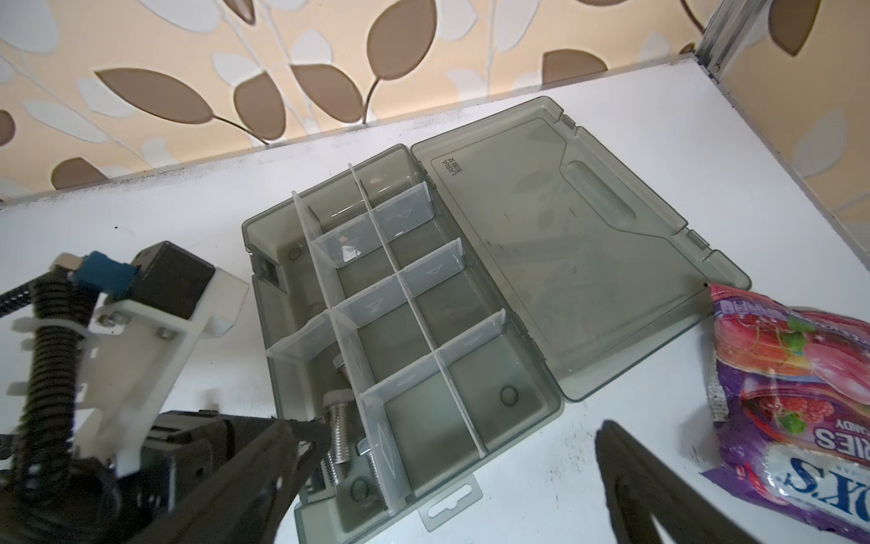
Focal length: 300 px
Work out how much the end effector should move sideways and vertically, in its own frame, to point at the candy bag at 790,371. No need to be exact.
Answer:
Right: 9in and down: 3in.
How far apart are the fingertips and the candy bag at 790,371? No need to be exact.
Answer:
10in.
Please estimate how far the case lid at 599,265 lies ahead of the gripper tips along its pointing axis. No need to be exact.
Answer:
8in.
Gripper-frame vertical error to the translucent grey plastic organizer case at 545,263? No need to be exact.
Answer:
Down: 2in.
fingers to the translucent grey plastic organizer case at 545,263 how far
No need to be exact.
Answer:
10in.
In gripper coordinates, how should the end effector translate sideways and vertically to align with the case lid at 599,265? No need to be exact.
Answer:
Right: 6in and down: 2in.
